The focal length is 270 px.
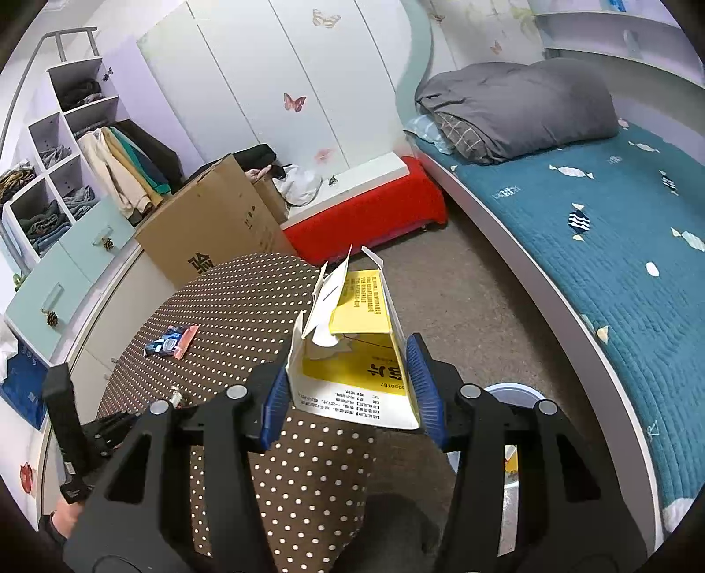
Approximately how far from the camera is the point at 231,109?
1182 mm

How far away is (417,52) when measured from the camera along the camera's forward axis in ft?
3.461

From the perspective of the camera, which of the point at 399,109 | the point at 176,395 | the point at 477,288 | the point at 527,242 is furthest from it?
the point at 399,109

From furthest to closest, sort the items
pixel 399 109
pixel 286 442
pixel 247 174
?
pixel 399 109 → pixel 247 174 → pixel 286 442

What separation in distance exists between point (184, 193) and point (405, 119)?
1.155 meters

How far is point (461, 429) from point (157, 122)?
5.745ft

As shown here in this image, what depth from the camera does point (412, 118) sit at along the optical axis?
129.0 cm

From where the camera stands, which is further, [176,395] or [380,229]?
[380,229]

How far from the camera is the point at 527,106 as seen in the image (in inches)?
27.45

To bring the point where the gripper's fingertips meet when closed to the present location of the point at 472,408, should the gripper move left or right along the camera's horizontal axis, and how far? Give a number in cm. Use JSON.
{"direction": "right", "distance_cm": 3.3}

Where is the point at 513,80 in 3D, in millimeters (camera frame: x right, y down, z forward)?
(634, -760, 740)

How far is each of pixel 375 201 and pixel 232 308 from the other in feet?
3.360

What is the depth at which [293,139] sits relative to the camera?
134.7 centimetres

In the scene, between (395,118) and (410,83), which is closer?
(410,83)

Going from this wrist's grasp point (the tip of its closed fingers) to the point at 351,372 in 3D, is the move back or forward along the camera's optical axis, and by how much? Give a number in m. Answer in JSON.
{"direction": "back", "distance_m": 0.024}

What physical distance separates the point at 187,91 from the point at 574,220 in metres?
1.814

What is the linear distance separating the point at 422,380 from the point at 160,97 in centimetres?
174.3

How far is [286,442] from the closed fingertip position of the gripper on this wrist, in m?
0.111

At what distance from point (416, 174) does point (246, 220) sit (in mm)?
784

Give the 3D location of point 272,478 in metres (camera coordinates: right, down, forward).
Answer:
(-0.059, 0.150, 0.148)

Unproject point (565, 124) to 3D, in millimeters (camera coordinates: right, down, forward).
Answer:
(810, -564, 680)

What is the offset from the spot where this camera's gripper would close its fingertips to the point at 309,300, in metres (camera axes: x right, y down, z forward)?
(-0.047, -0.006, 0.147)

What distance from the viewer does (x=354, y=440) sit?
15.4 cm

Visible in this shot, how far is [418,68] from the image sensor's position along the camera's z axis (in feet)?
3.645

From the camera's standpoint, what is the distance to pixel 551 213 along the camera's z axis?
572 millimetres

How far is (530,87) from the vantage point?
2.263 feet

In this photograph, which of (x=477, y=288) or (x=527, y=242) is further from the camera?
(x=477, y=288)
